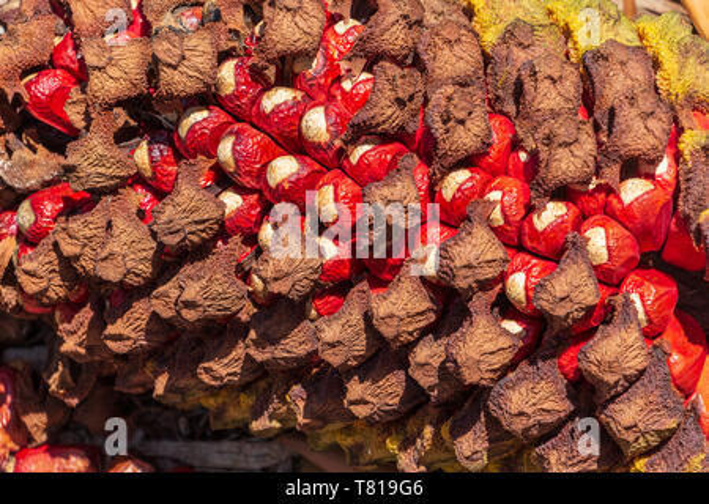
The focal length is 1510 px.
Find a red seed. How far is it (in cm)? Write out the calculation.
Location: (642, 211)
Edges: (624, 180), (660, 246)
Size in pixels = √((660 - 624)² + (246 - 180)²) = 75 px
Real size ≈ 2.6 cm
Depth = focal length · real size / size in pixels = 1510 · 2.6 / 75 = 52.3 cm
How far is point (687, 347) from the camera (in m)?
0.535
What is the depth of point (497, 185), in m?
0.530
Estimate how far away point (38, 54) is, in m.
0.584
